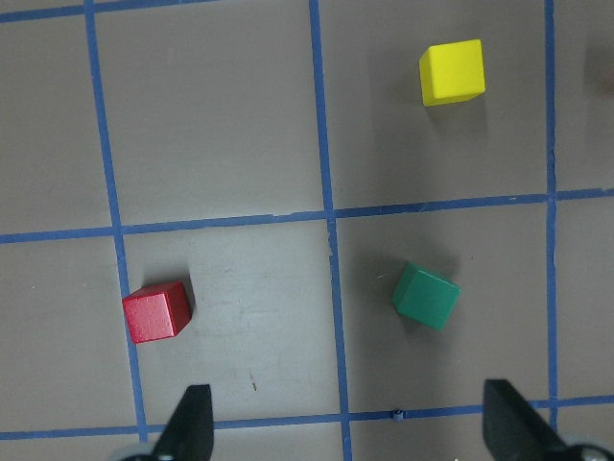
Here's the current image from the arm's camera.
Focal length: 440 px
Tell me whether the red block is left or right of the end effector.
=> In this image, the red block sits on the gripper's left.
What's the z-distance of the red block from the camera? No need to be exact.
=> Looking through the camera, the red block is about 46 centimetres away.
